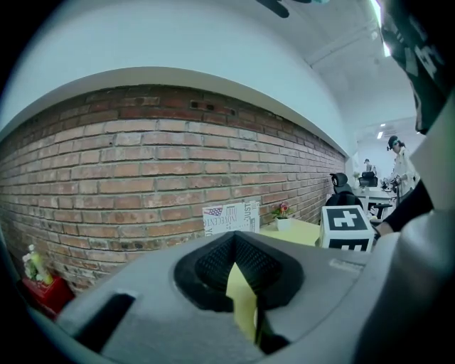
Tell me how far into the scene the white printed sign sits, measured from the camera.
around 452 mm
